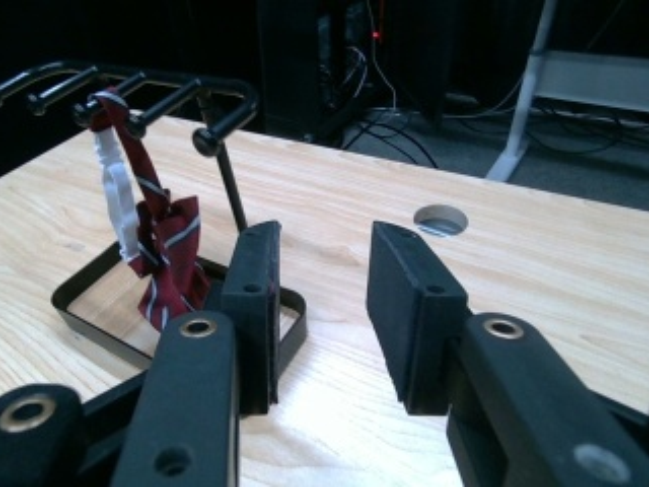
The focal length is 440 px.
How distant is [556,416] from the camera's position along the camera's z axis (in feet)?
0.176

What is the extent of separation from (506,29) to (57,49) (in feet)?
5.208

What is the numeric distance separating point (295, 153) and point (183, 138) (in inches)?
6.80

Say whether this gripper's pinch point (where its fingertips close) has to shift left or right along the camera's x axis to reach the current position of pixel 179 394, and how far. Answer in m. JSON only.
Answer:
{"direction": "left", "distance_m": 0.018}

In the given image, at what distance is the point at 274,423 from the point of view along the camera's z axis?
0.285 m

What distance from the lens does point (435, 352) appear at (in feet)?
0.260

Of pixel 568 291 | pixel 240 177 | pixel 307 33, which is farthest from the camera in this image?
pixel 307 33

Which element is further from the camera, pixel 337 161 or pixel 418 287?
pixel 337 161

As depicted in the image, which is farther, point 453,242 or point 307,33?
point 307,33

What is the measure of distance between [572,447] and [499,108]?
2.045 m

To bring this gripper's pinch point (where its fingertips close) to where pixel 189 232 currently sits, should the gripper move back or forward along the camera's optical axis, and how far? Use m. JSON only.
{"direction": "forward", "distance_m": 0.133}

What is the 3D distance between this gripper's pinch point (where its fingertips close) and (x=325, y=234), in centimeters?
31.4

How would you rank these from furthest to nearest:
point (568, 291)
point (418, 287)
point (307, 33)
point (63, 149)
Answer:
point (307, 33)
point (63, 149)
point (568, 291)
point (418, 287)

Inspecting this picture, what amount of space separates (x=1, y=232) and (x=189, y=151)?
0.792ft

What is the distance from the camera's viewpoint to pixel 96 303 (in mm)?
361

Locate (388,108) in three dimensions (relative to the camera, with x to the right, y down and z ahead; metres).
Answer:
(0.280, -0.600, 1.987)

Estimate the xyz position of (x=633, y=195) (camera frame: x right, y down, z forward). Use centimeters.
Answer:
(99.0, -15.3, 149.1)

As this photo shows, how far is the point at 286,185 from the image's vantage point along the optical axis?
49.6 cm

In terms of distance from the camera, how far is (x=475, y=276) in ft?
1.224

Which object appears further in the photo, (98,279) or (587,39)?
(587,39)

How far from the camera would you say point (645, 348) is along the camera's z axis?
315mm

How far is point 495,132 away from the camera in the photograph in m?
1.854

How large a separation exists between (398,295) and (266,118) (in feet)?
5.343

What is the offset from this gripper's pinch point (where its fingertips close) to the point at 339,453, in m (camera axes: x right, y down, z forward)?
(0.009, 0.121, 0.157)

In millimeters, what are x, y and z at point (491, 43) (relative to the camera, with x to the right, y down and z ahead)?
(668, -803, 1818)

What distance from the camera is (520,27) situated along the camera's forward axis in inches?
67.87

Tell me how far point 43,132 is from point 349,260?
3.993 ft
